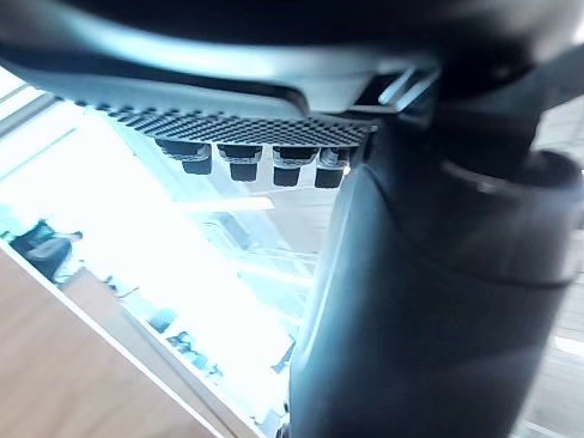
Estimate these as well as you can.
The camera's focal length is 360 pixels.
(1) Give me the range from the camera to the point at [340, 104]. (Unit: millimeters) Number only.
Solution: 58
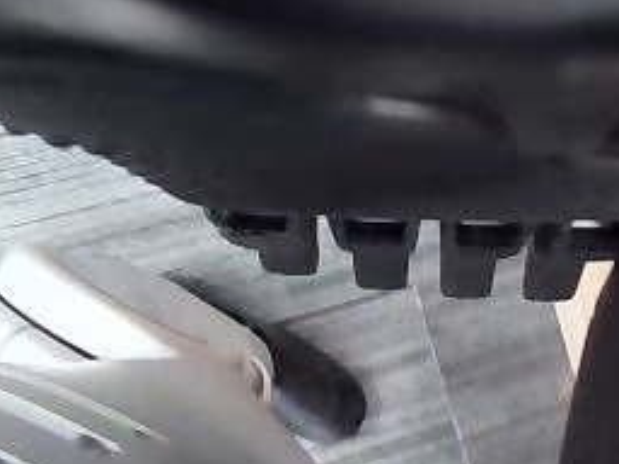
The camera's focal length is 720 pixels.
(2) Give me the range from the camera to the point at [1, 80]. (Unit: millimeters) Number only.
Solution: 58
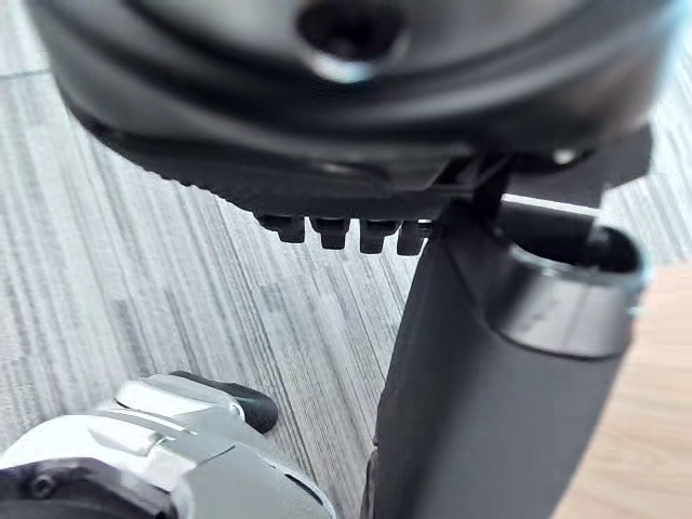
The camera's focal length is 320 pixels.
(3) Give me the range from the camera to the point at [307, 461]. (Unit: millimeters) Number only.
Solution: 559
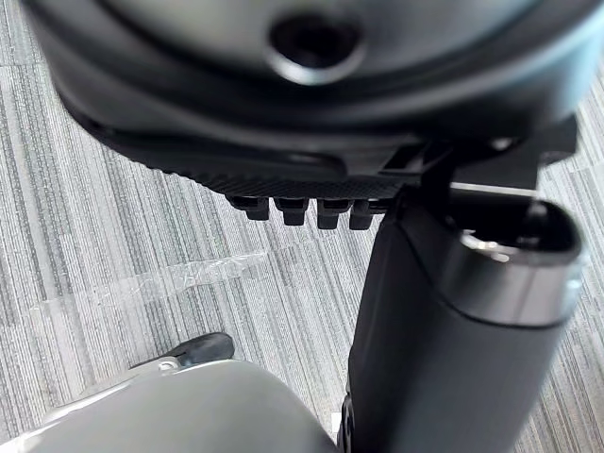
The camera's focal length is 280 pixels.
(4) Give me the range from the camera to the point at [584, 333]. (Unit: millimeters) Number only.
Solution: 825
